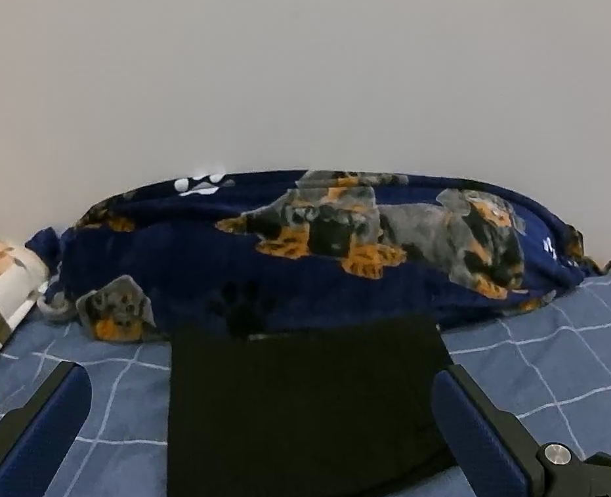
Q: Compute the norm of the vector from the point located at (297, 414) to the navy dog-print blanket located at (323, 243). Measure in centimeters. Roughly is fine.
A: 21
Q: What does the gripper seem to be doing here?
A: Probably handling or folding the dark cloth
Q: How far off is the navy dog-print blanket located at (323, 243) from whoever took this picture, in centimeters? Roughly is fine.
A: 49
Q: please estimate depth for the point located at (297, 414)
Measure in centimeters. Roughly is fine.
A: 35
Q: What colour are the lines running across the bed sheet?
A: White
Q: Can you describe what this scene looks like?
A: A long, rounded bundle of dark blue plush fabric printed with dogs and paw prints lies against a plain pale wall. In front of it, a dark piece of cloth is spread on a blue sheet with white grid lines. Two gripper fingers reach in from the lower corners, and a bit of a pale patterned item shows at the left edge.
